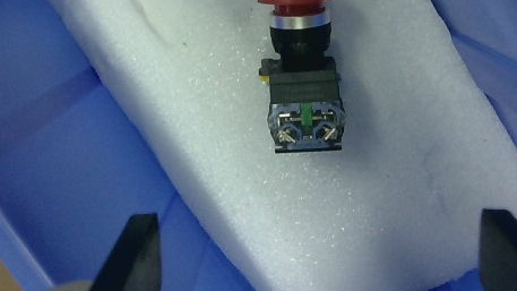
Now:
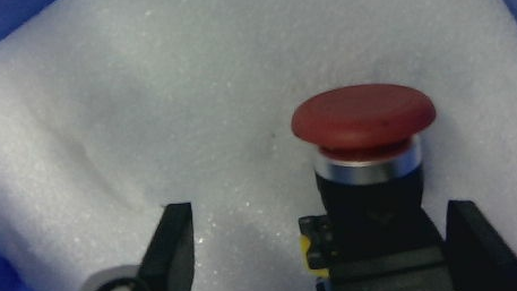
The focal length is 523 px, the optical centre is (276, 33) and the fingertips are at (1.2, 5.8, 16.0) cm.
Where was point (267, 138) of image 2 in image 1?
[248, 10]
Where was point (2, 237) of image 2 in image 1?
[92, 52]
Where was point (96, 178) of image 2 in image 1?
[148, 23]
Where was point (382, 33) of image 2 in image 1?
out of view
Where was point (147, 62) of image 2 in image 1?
out of view
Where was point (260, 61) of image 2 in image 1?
out of view
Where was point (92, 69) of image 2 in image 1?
out of view
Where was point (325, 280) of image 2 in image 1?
[267, 83]
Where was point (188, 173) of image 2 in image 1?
[200, 26]
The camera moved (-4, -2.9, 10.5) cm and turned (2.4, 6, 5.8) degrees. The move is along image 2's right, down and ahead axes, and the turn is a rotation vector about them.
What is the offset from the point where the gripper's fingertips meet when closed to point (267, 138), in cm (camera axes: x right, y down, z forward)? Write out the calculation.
In image 1: (248, 10)
Lens distortion: small
Corrected for the turn = (248, 10) rotated by (-2.4, -6, -5.8) degrees = (192, 38)
Disparity in y = 38 − 138 = -100 px
Pixels from centre = 38 − 33 = 5 px
Depth = (focal length × move down − pixels from centre × move ahead) ÷ disparity = (523 × (-2.9) − 5 × 10.5) ÷ (-100) = (-1516.7 − 52.5) ÷ (-100) = -1569.2 ÷ (-100) = 15.7 cm
Right of the camera = (x − centre x) × depth ÷ focal length = (267 − 276) × 15.7 ÷ 523 = -0.3 cm
Down from the camera = (y − centre y) × depth ÷ focal length = (138 − 33) × 15.7 ÷ 523 = 3.2 cm
Offset = (right, down, depth) − fingertips = (-0.3, 3.2, 15.7) − (1.2, 5.8, 16.0) = (-1.5, -2.6, -0.3) cm
Between the fingers? no
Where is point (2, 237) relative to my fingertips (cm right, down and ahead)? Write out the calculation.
In image 1: (92, 52)
Lens distortion: small
Corrected for the turn = (92, 52) rotated by (-2.4, -6, -5.8) degrees = (31, 98)
Disparity in y = 98 − 237 = -139 px
Pixels from centre = 98 − 33 = 65 px
Depth = (focal length × move down − pixels from centre × move ahead) ÷ disparity = (523 × (-2.9) − 65 × 10.5) ÷ (-139) = (-1516.7 − 682.5) ÷ (-139) = -2199.2 ÷ (-139) = 15.8 cm
Right of the camera = (x − centre x) × depth ÷ focal length = (2 − 276) × 15.8 ÷ 523 = -8.3 cm
Down from the camera = (y − centre y) × depth ÷ focal length = (237 − 33) × 15.8 ÷ 523 = 6.2 cm
Offset = (right, down, depth) − fingertips = (-8.3, 6.2, 15.8) − (1.2, 5.8, 16.0) = (-9.5, 0.4, -0.2) cm
Between the fingers? no
